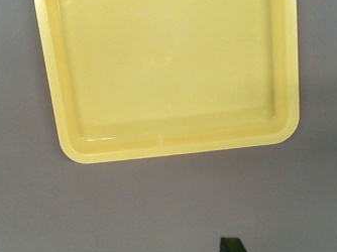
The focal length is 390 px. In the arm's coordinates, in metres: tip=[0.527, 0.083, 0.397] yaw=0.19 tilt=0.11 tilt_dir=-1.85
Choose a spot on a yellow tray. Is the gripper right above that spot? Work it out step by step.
Yellow tray: at (173, 51)
Spot straight below the gripper: (138, 85)
Gap right in the picture ≈ 0.050 m
Gap up in the picture ≈ 0.046 m
Picture right, in the arm's axes = (cos(yaw), sin(yaw)) = (cos(0.19), sin(0.19)) = (0.982, 0.189)
Picture up, in the arm's axes = (-sin(yaw), cos(yaw)) = (-0.189, 0.982)
Move = gap right × picture right + gap up × picture up = 0.050 × (0.982, 0.189) + 0.046 × (-0.189, 0.982) = (0.040, 0.055) m
New position = tip + move = (0.527, 0.083) + (0.040, 0.055) = (0.567, 0.138) m
Distance to move = √(0.040² + 0.055²) = 0.068 m
Lined up (within 0.02 m)? 0.068 ≥ 0.02, so no
